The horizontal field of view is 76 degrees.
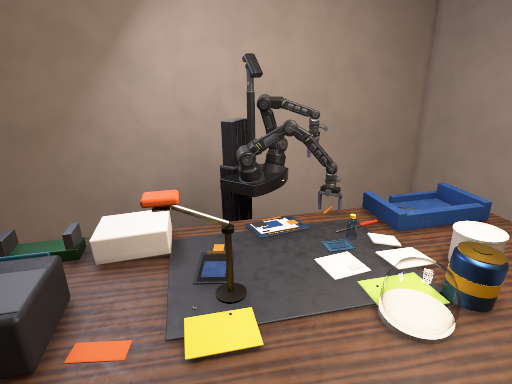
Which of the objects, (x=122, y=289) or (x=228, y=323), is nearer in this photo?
(x=228, y=323)

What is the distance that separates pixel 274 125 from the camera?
217.7 centimetres

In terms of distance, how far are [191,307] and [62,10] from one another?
2.754 metres

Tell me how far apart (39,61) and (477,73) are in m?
3.832

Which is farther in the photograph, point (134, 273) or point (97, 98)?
point (97, 98)

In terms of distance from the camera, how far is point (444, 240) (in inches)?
65.09

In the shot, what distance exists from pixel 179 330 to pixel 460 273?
0.991m

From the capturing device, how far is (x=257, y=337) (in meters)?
1.040

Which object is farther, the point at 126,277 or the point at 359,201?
the point at 359,201

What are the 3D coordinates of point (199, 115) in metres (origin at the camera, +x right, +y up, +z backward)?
(-0.547, 0.741, -3.177)

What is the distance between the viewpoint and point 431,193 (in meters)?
2.138

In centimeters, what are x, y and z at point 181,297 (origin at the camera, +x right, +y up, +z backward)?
(-28.3, -40.1, -124.6)

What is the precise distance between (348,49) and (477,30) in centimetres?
111.3

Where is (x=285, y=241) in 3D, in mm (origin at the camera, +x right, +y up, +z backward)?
(148, -249, -1648)

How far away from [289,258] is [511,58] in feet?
8.667

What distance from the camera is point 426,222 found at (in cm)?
175.7

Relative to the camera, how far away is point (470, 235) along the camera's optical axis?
52.69 inches

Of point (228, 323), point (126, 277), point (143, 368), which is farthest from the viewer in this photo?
point (126, 277)

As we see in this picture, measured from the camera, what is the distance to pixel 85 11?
2.707m

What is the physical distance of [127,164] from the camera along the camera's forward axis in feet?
10.429

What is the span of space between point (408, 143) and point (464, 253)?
2.941 meters

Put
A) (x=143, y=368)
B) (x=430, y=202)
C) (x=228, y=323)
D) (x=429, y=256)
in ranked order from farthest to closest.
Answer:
(x=430, y=202), (x=429, y=256), (x=228, y=323), (x=143, y=368)

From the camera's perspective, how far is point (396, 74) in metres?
3.482
